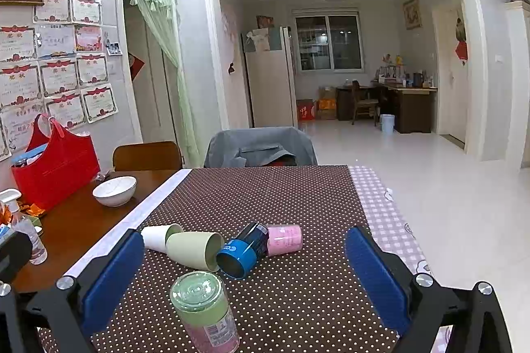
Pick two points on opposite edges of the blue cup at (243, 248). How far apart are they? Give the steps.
True size: about 5.9 cm
Endpoints: (233, 238), (257, 261)
Size in the image = sqrt((257 - 233)^2 + (261 - 238)^2) = 33 px
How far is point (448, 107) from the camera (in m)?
2.877
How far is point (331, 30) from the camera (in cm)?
435.9
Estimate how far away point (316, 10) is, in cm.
424.3
